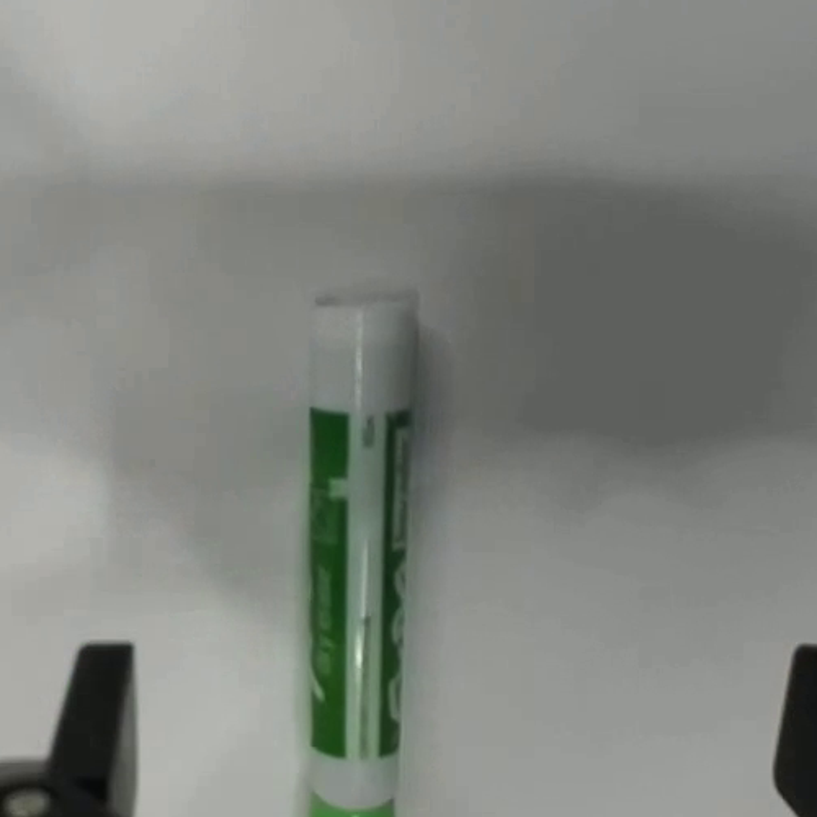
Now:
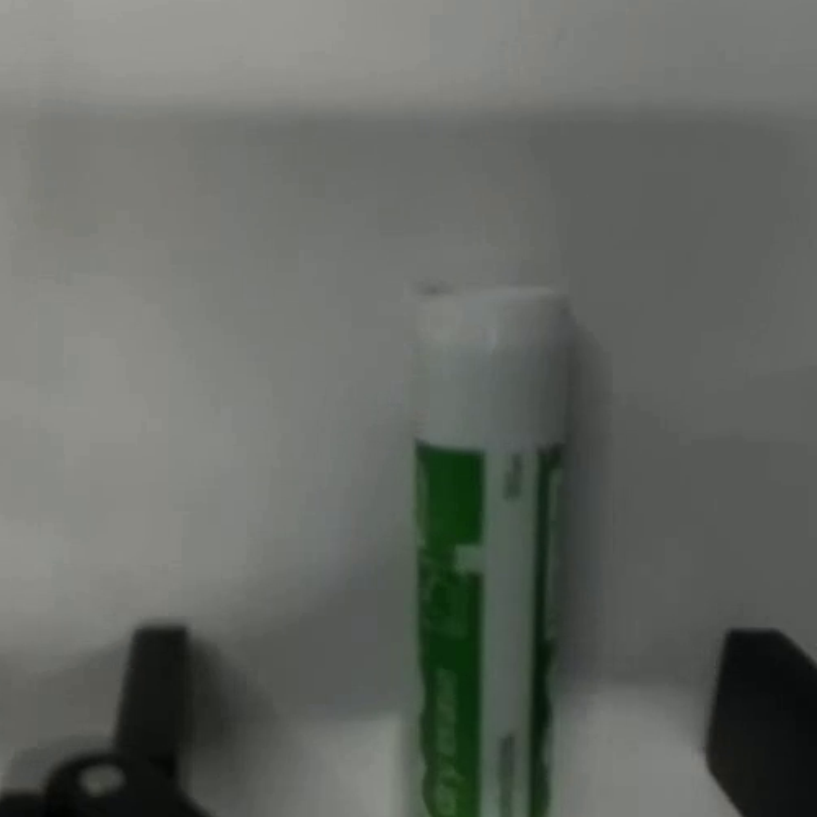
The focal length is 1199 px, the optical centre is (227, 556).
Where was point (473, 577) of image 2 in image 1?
[341, 503]
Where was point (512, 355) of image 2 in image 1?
[372, 348]
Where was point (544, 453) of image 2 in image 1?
[392, 415]
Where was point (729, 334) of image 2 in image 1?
[531, 339]
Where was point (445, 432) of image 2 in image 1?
[325, 399]
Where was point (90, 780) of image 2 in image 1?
on the gripper
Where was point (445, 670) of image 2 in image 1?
[322, 568]
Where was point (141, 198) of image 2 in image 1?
[123, 233]
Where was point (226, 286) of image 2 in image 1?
[180, 295]
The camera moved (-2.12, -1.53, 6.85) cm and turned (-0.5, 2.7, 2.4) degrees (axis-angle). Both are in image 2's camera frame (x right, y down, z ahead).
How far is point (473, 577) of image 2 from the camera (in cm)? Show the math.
Match in image 1: (341, 503)
Lens distortion: small
Without the rotation = (341, 503) rotated by (0.5, -2.7, -2.4) degrees = (282, 489)
Disparity in x = 282 - 473 = -191 px
Pixels from centre = 282 - 227 = 55 px
Depth = (focal length * move right - pixels from centre * move ahead) / disparity = (1199 * (-2.12) - 55 * 6.85) / (-191) = (-2541.88 - 376.75) / (-191) = -2918.63 / (-191) = 15.3 cm
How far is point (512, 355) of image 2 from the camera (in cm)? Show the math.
Match in image 1: (372, 348)
Lens distortion: small
Without the rotation = (372, 348) rotated by (0.5, -2.7, -2.4) degrees = (306, 333)
Disparity in x = 306 - 512 = -206 px
Pixels from centre = 306 - 227 = 79 px
Depth = (focal length * move right - pixels from centre * move ahead) / disparity = (1199 * (-2.12) - 79 * 6.85) / (-206) = (-2541.88 - 541.15) / (-206) = -3083.03 / (-206) = 15.0 cm
